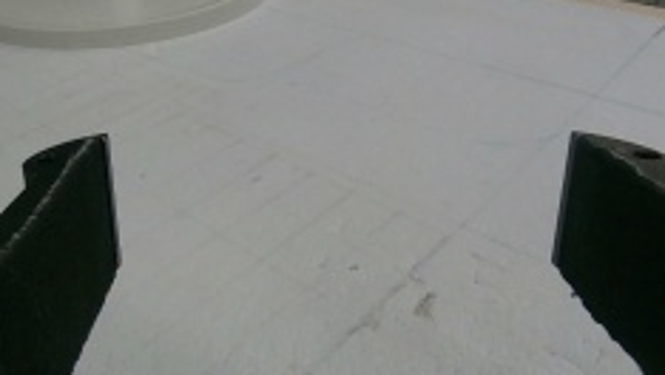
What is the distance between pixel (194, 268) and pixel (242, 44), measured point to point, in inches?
7.4 in
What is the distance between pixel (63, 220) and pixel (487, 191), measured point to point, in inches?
6.9 in
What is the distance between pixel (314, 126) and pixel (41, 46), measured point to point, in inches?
7.3 in
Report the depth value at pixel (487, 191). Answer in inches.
9.1 in
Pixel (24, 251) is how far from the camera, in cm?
7.0 cm
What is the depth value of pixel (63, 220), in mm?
82 mm
